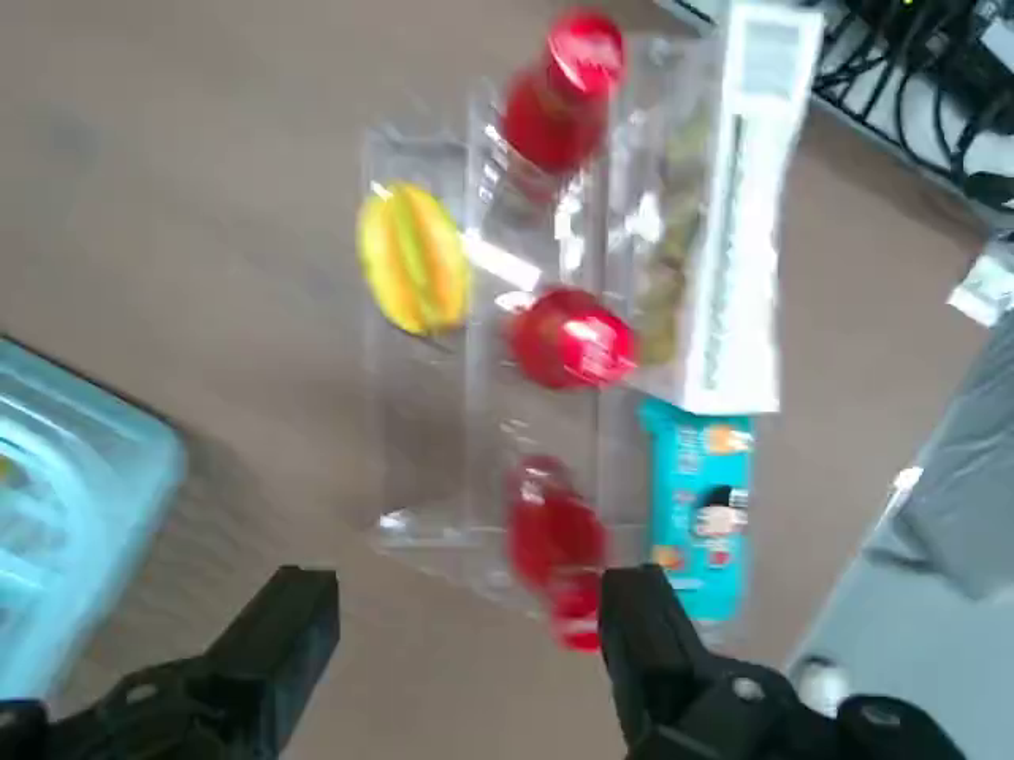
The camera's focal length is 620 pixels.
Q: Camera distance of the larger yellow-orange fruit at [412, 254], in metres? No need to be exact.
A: About 0.40 m.
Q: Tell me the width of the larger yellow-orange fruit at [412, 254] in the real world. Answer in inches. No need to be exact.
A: Around 3 in across.
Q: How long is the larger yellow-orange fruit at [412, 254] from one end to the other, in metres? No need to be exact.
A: I make the larger yellow-orange fruit at [412, 254] about 0.10 m.
